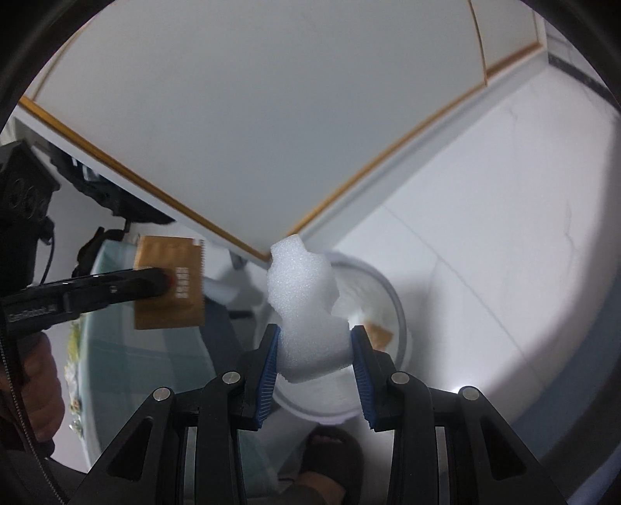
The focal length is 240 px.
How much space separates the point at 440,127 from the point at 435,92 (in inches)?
3.91

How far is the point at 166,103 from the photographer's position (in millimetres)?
198

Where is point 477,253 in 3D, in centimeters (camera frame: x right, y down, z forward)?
(32.9, -3.3, 41.2)

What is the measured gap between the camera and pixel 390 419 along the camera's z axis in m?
0.06

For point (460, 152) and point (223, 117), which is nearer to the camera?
point (223, 117)

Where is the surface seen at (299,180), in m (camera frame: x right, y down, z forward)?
(-0.031, -0.154, 0.395)

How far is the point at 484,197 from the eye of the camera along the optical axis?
0.43 meters

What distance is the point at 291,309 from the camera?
123 mm

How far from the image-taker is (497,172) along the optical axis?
421mm

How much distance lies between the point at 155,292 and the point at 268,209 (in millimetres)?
308

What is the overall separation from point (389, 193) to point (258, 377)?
0.53m

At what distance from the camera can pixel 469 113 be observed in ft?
1.43

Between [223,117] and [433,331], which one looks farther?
[433,331]

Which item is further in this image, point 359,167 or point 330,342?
point 359,167

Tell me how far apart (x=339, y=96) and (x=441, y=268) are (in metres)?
0.37

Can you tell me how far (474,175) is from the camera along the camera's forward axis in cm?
45.2

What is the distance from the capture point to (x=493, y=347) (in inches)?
13.49

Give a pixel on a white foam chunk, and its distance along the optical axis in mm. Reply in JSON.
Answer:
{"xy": [307, 307], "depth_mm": 122}
